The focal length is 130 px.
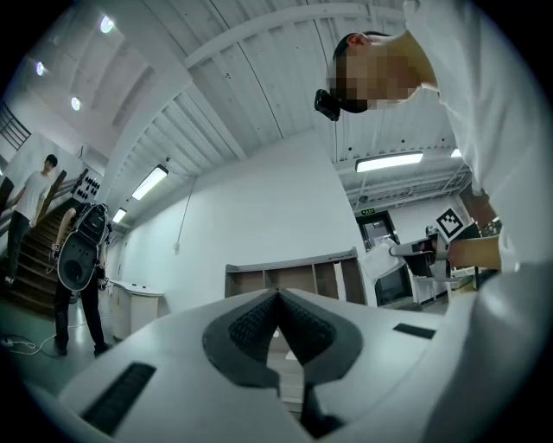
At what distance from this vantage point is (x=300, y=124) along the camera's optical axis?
144.7cm

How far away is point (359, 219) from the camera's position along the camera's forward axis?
3.295 metres

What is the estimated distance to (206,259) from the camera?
48.12 inches

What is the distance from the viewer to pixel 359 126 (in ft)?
4.623

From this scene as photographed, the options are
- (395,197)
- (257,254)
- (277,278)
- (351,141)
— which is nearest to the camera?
(277,278)

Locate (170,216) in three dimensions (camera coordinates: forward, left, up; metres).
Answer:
(1.911, 1.826, 0.096)

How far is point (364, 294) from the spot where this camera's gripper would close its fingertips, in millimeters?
730

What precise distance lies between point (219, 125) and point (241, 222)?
3.763 ft

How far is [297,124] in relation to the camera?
1450 mm

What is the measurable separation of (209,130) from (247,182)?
96.9 cm

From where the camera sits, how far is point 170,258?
1468 millimetres

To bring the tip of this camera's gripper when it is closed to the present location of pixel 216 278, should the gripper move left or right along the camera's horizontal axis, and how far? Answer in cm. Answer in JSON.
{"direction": "left", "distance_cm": 55.3}

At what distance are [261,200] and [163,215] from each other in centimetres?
218.1

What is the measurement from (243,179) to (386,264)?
1549 mm

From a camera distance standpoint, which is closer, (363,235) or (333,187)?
(333,187)

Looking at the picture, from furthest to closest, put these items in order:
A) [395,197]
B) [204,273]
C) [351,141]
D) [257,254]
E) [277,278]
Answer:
[395,197] > [351,141] > [204,273] > [257,254] > [277,278]

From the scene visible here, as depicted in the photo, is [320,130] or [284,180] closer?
[284,180]

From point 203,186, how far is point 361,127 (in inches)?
98.96

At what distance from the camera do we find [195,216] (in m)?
1.586

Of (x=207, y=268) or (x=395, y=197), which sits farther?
(x=395, y=197)

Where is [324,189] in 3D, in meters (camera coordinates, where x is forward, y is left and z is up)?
(1.061, -0.419, 0.277)

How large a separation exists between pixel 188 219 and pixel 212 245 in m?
0.723

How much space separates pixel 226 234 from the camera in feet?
4.105

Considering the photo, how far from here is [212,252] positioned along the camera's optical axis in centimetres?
123.0

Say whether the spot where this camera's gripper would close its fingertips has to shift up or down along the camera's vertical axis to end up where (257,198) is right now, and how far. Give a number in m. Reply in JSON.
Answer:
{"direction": "up", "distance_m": 0.292}

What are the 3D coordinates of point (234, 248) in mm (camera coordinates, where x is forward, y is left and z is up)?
(1146, 374, -242)

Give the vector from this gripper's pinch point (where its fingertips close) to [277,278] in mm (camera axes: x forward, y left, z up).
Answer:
(777, -8, -347)
